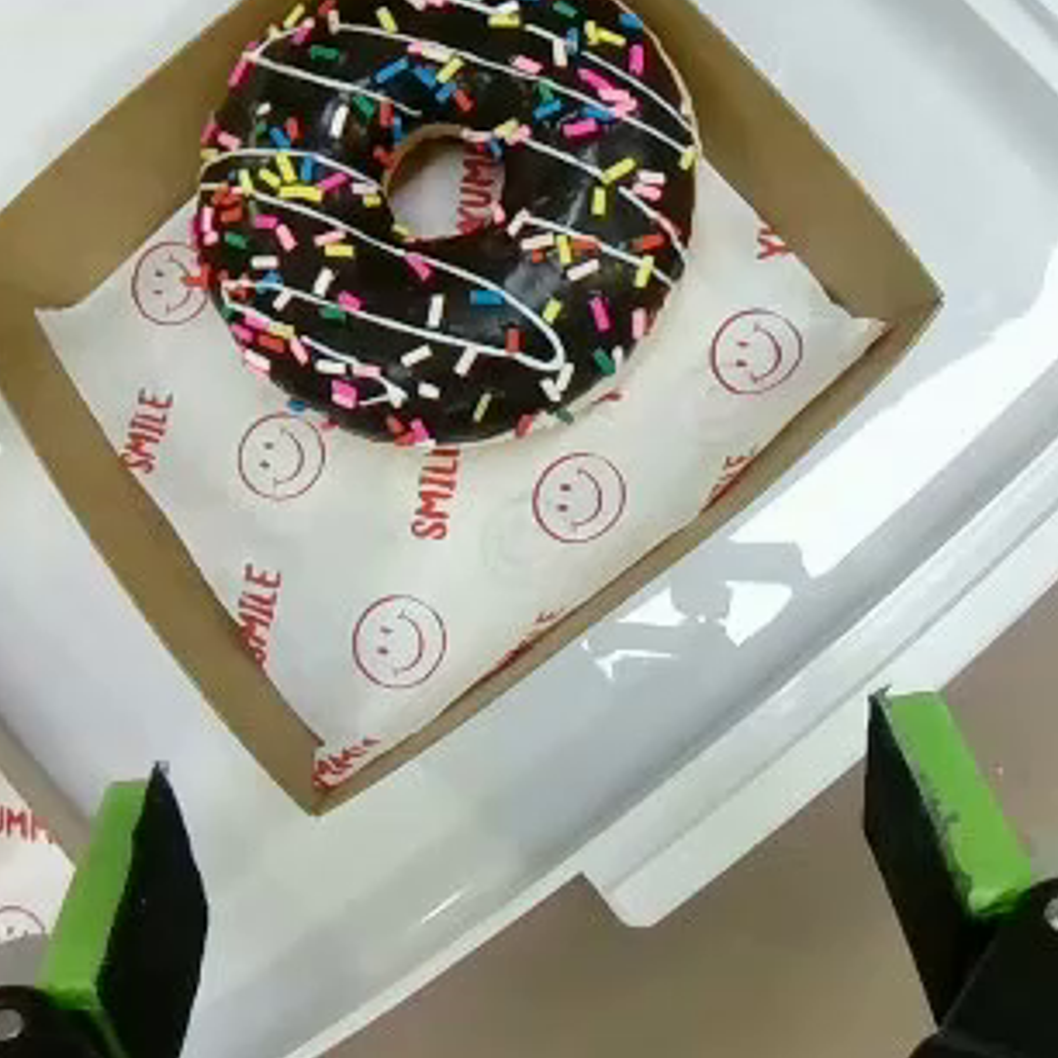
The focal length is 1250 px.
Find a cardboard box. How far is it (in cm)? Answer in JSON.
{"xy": [119, 181], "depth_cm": 24.5}
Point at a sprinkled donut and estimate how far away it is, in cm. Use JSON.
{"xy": [465, 337], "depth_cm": 20.8}
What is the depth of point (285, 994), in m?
0.227
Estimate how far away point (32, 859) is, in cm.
24.4
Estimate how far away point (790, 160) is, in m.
0.221
